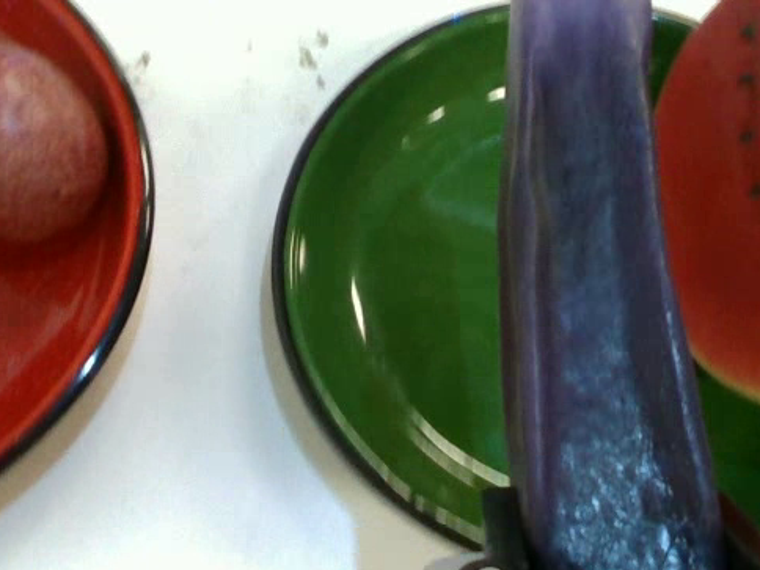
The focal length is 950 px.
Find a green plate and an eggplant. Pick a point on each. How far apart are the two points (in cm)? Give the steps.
Green plate: at (383, 234), depth ~ 35.6 cm
Eggplant: at (608, 440), depth ~ 16.0 cm
Gap in the image plane ~ 8.0 cm
Depth gap = 35.6 - 16.0 = 19.6 cm
Straight-line distance = sqrt(gap in the image plane**2 + depth gap**2) = sqrt(8.0**2 + 19.6**2) = 21.2 cm
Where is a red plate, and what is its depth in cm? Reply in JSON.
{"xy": [43, 313], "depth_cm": 33.3}
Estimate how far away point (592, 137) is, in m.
0.18
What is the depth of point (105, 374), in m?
0.33
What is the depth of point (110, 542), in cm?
31.5
